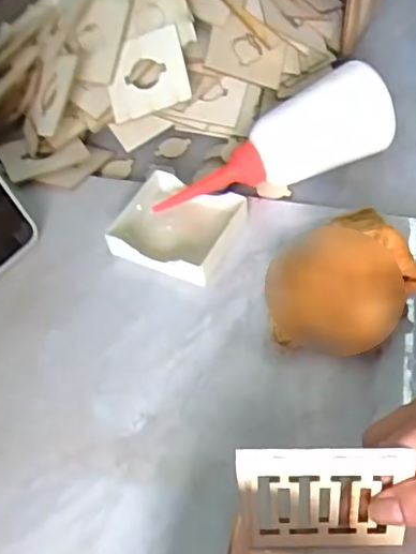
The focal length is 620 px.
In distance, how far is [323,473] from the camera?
271 millimetres

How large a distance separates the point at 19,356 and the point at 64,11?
0.293m

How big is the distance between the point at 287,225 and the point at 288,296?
0.309 ft

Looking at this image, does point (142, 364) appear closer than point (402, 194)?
Yes

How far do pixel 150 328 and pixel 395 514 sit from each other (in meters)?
0.198

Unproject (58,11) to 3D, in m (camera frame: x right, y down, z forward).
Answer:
(-0.116, -0.209, 0.537)

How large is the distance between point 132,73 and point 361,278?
0.863ft

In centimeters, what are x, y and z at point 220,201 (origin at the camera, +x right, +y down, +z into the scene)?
(1.0, -5.3, 45.7)

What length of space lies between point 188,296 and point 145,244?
49 millimetres

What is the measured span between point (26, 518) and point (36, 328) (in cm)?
12.7

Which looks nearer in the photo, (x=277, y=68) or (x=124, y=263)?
(x=124, y=263)

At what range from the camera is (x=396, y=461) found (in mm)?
264

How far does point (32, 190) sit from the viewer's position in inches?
19.60

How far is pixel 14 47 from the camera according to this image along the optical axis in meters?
0.539

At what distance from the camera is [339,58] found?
554mm

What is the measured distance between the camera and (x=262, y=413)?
35.2 centimetres

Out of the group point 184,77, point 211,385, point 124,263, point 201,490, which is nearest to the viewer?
point 201,490

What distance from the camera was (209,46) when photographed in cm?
51.8

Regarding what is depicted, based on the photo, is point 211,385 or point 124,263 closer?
point 211,385

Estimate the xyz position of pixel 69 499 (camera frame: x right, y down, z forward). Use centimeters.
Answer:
(-7.5, 12.1, 33.4)

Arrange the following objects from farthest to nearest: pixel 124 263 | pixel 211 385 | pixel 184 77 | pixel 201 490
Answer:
1. pixel 184 77
2. pixel 124 263
3. pixel 211 385
4. pixel 201 490

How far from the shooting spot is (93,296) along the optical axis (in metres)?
0.424

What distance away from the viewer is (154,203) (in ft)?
1.535
